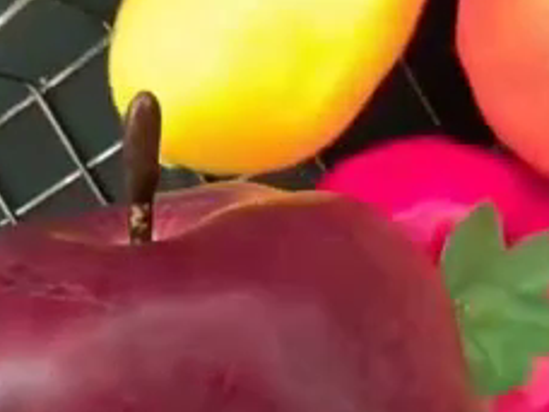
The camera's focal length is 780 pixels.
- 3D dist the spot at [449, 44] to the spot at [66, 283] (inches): 5.9
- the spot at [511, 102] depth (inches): 6.0
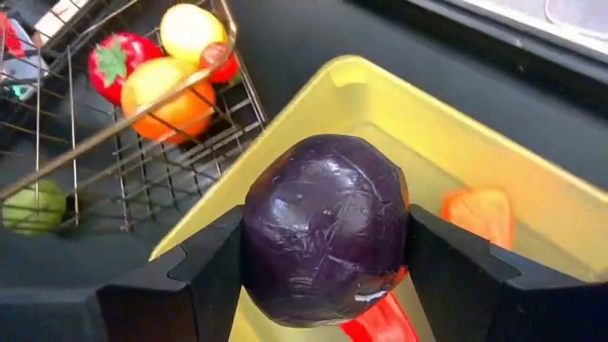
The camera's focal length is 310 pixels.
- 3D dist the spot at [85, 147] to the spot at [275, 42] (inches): 8.3
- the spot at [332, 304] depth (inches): 3.1
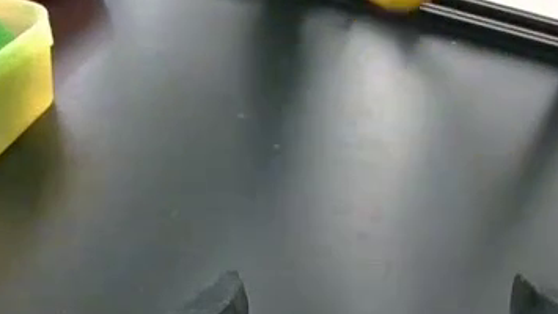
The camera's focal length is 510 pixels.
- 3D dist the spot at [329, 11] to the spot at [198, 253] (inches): 13.5
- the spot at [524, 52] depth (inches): 21.7
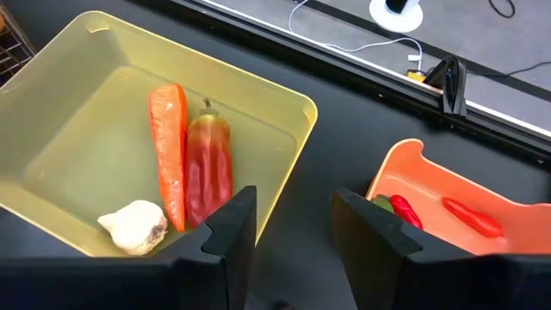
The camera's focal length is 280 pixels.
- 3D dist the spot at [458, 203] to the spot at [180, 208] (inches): 10.2
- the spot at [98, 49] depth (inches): 11.6
